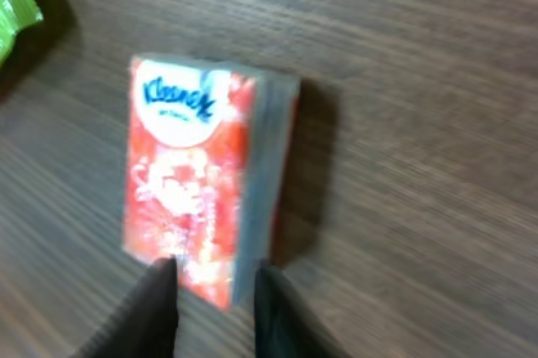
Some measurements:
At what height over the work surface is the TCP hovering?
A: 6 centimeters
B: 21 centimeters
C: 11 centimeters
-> A
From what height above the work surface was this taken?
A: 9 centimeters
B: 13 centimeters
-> B
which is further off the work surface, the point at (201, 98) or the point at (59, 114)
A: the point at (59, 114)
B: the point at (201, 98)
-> B
